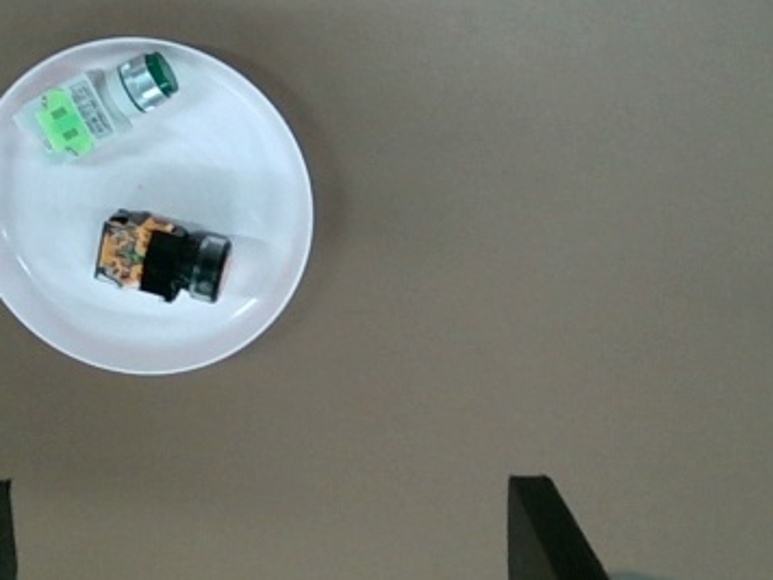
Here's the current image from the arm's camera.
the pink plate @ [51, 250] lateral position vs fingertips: left 13 cm
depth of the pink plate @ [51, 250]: 47 cm
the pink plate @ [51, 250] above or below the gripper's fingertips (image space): above
